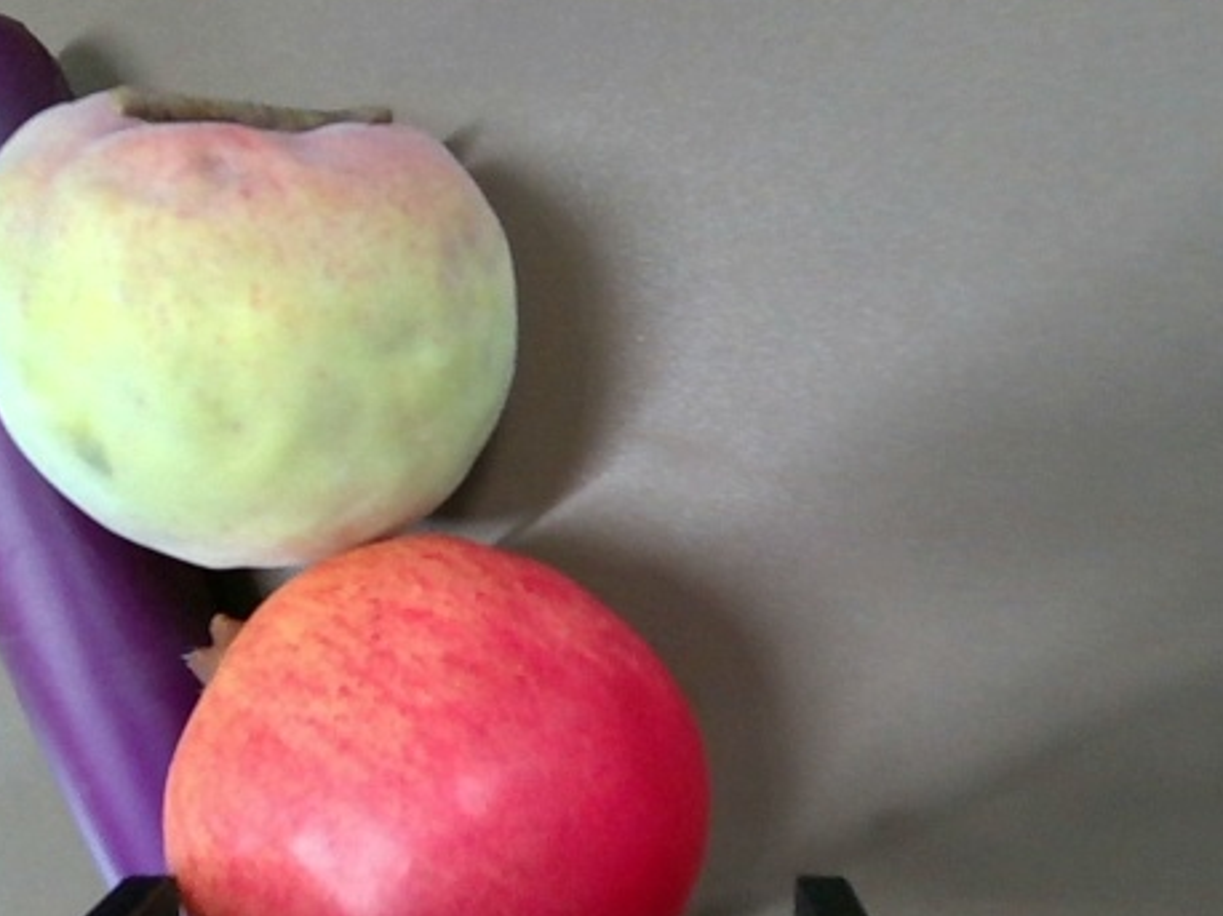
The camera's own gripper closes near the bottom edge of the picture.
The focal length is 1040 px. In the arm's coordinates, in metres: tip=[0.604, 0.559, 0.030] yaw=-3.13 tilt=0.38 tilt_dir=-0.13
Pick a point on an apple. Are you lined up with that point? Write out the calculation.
Apple: pixel (441, 810)
Spot straight below the gripper: (499, 895)
Offset right in the picture ~ 0.009 m (as if seen from straight overhead; perspective puts the point's pixel left of the landing spot)
Offset up in the picture ~ 0.027 m
Picture right, in the arm's axes = (cos(yaw), sin(yaw)) = (cos(-3.13), sin(-3.13)) = (-1.000, -0.012)
Picture up, in the arm's axes = (-sin(yaw), cos(yaw)) = (0.012, -1.000)
Move = offset right * picture right + offset up * picture up = 0.009 * (-1.000, -0.012) + 0.027 * (0.012, -1.000) = (-0.009, -0.027) m
Goal = tip + move = (0.604, 0.559) + (-0.009, -0.027) = (0.595, 0.532) m
Distance to move = sqrt((-0.009)**2 + (-0.027)**2) = 0.028 m
Lined up (within 0.02 m)? 0.028 >= 0.02, so no
